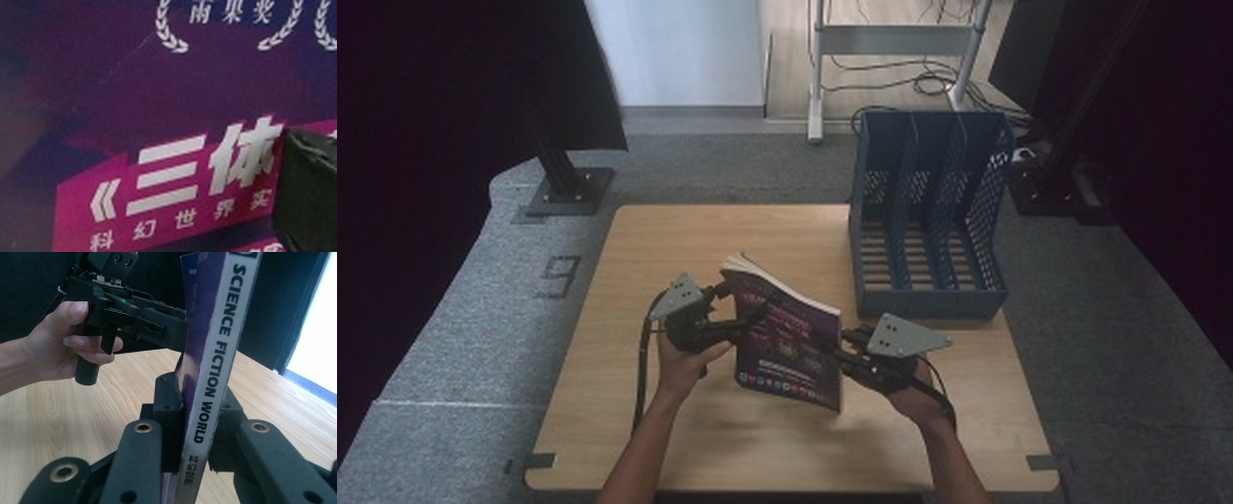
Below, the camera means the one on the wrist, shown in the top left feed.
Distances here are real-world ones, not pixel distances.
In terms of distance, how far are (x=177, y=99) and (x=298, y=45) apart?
0.96 inches

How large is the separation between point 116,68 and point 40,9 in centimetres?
1.9

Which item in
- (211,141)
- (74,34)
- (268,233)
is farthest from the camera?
(268,233)

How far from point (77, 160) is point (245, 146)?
36 mm

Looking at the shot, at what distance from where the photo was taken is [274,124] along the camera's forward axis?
98mm

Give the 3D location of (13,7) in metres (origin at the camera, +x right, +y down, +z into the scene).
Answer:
(-0.022, -0.017, 0.064)

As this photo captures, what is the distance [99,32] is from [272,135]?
4.5 centimetres

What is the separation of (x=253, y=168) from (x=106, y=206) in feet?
0.110

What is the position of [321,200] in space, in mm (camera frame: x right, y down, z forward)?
(27, 13, 85)

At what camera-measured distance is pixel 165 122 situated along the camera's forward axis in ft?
0.300

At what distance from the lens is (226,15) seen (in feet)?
0.267

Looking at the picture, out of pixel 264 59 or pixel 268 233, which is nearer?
pixel 264 59

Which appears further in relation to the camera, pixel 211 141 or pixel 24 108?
pixel 211 141

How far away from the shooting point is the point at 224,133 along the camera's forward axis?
0.092 meters

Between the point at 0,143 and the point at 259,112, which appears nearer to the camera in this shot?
the point at 0,143

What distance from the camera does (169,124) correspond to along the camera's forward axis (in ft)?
0.303

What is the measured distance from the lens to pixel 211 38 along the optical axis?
0.082 meters

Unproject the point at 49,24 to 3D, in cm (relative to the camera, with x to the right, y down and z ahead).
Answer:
(-1.8, -1.5, 6.7)

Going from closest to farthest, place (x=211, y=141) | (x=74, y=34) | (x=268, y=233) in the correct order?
(x=74, y=34)
(x=211, y=141)
(x=268, y=233)

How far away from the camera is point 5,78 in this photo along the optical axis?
67 mm

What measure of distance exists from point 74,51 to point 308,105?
0.052m

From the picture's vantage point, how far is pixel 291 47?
9.2 centimetres

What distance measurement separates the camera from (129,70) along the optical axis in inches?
3.28
